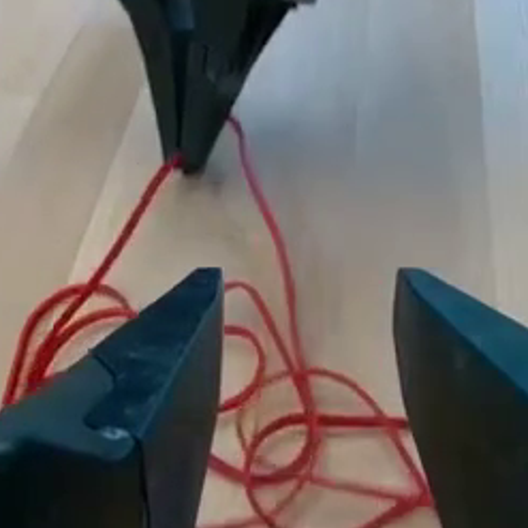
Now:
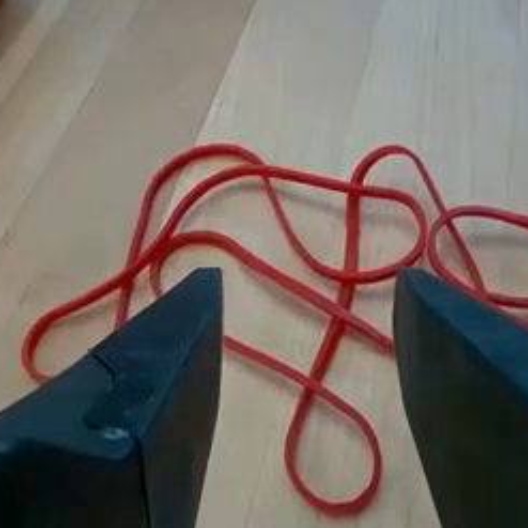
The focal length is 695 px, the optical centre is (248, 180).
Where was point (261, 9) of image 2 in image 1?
[130, 140]
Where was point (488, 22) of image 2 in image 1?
[326, 144]
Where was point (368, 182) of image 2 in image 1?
hidden
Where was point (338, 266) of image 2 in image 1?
hidden
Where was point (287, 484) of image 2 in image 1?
out of view
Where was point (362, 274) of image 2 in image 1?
hidden
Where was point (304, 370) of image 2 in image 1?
hidden
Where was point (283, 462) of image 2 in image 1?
out of view
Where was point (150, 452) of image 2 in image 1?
on the gripper
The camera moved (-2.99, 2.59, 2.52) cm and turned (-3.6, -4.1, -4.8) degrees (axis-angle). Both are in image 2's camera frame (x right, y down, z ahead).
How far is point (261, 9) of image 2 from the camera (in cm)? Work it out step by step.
Same point in image 1: (130, 140)
Lens distortion: small
Without the rotation = (130, 140) rotated by (3.6, 4.1, 4.8) degrees = (186, 89)
Parallax in y = 89 − 9 = 80 px
Pixels from centre = 89 − 180 = -91 px
Depth = (focal length × move down − pixels from centre × move ahead) ÷ parallax = (695 × 2.59 − (-91) × 2.52) ÷ 80 = (1800.05 − (-229.32)) ÷ 80 = 2029.37 ÷ 80 = 25.4 cm
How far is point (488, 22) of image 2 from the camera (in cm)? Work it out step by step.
Same point in image 1: (326, 144)
Lens distortion: small
Without the rotation = (326, 144) rotated by (3.6, 4.1, 4.8) degrees = (382, 108)
Parallax in x = 382 − 488 = -106 px
Pixels from centre = 382 − 248 = 134 px
Depth = (focal length × move right − pixels from centre × move ahead) ÷ parallax = (695 × (-2.99) − 134 × 2.52) ÷ (-106) = (-2078.05 − 337.68) ÷ (-106) = -2415.73 ÷ (-106) = 22.8 cm
